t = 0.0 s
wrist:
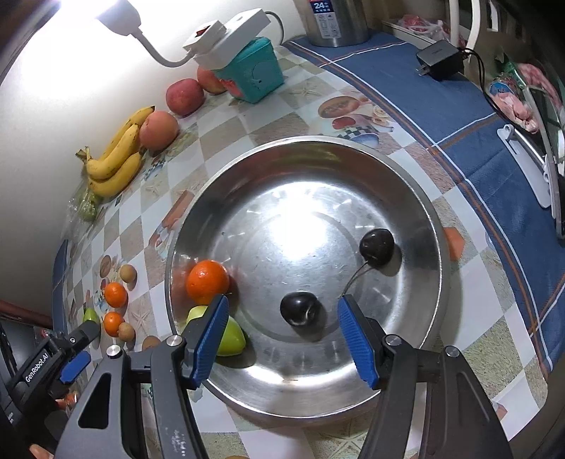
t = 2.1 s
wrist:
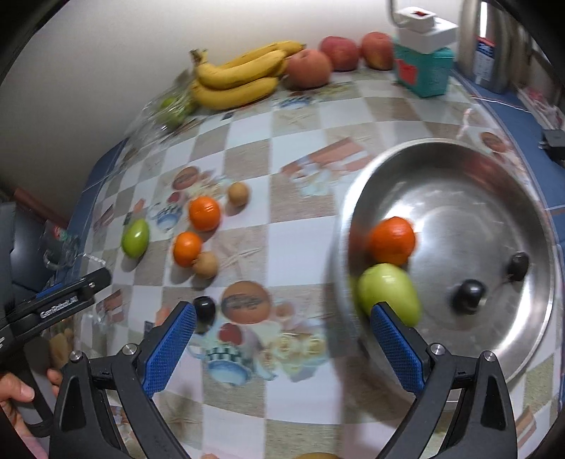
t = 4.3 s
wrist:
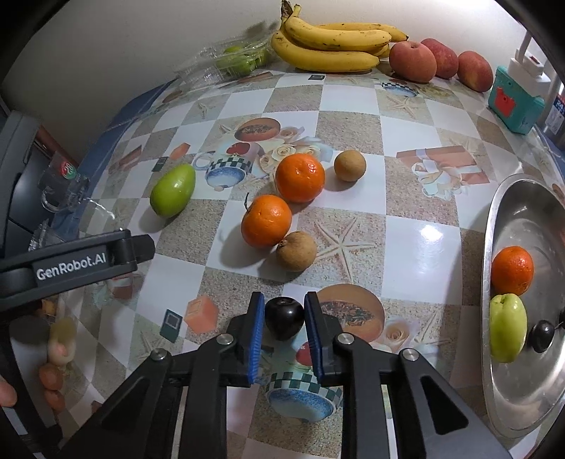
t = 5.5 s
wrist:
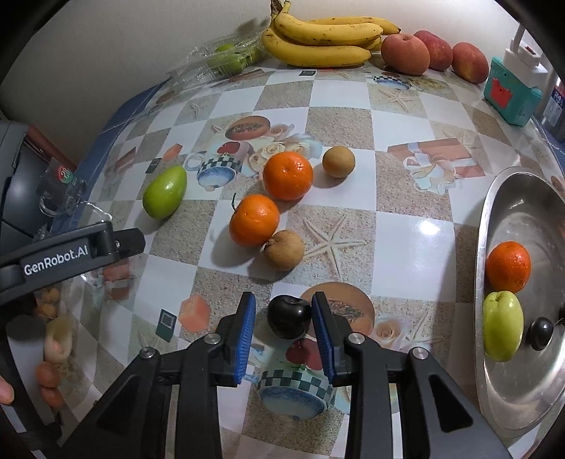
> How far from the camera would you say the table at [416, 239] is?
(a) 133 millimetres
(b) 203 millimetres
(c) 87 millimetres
(a) 133 millimetres
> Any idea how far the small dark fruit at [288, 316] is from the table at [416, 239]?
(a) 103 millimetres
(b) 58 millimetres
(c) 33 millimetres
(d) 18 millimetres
(a) 103 millimetres
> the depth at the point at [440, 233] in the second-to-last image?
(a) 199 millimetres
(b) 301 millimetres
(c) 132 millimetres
(c) 132 millimetres
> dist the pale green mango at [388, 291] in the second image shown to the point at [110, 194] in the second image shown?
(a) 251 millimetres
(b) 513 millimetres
(b) 513 millimetres
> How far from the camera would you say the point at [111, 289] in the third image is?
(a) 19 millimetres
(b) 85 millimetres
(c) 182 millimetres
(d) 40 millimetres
(c) 182 millimetres
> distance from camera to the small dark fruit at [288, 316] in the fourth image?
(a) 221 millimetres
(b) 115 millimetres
(b) 115 millimetres
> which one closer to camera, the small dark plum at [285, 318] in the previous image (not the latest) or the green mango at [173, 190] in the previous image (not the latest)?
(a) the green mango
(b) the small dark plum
(b) the small dark plum
